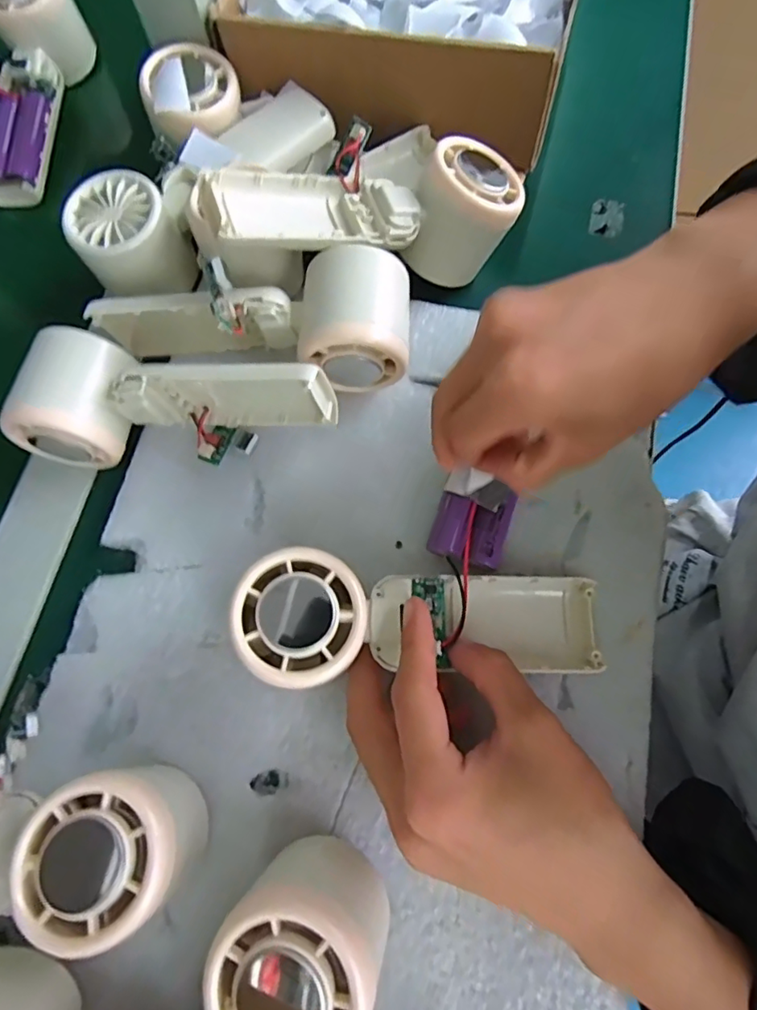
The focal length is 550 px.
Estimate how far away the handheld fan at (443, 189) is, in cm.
29.0
